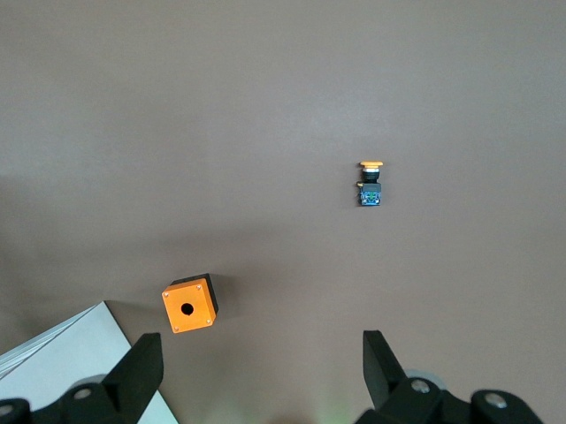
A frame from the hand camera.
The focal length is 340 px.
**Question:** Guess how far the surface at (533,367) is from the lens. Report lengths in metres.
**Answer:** approx. 0.677 metres

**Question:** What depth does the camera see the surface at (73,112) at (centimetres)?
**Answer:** approx. 60.5 centimetres

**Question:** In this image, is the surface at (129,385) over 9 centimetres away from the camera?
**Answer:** yes

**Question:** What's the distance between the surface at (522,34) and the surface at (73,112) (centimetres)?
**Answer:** approx. 79.8 centimetres

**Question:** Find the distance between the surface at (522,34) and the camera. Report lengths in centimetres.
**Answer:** approx. 58.6 centimetres

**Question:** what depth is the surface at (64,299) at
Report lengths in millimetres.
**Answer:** approx. 652 millimetres

